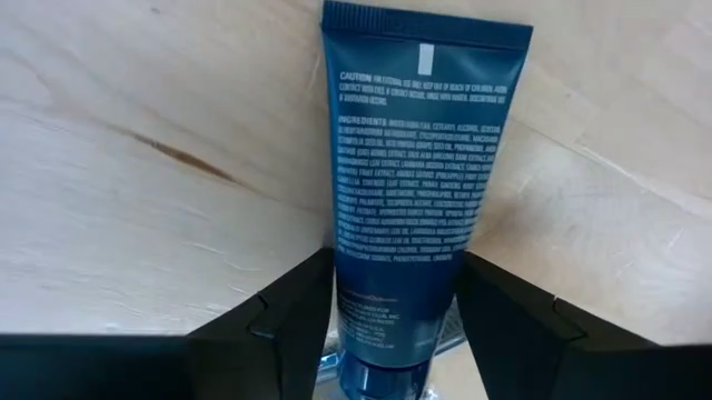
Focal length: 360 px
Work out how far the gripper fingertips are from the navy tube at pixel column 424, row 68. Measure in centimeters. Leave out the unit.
6.0

